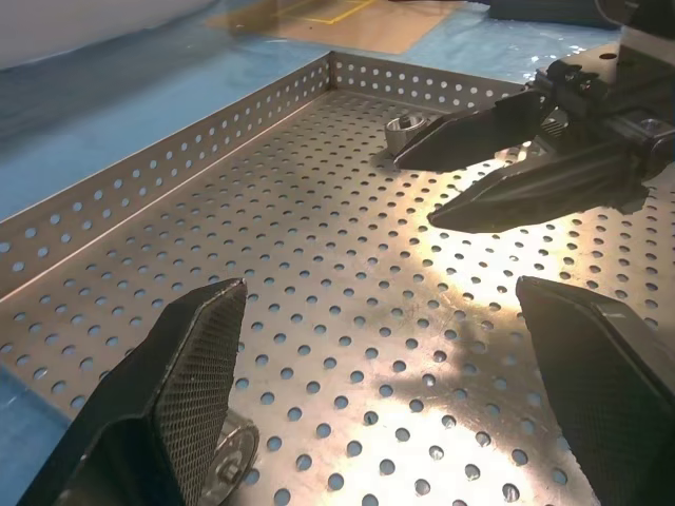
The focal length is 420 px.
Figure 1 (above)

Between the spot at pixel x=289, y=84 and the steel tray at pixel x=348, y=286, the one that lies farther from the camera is the spot at pixel x=289, y=84.
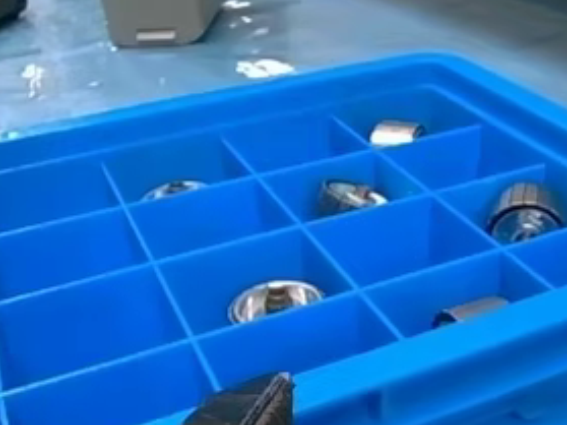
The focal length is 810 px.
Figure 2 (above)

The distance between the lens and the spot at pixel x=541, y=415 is 21.3 centimetres.
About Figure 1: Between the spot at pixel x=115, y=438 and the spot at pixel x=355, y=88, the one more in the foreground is the spot at pixel x=115, y=438.
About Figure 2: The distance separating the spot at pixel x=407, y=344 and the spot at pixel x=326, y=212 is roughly 14.0 centimetres.
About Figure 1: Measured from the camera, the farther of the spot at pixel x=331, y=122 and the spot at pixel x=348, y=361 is the spot at pixel x=331, y=122.
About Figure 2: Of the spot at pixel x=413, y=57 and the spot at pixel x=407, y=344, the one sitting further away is the spot at pixel x=413, y=57.
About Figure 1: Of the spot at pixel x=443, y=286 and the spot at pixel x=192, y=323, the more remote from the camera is the spot at pixel x=443, y=286.
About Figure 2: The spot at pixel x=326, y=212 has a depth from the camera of 32.6 centimetres.
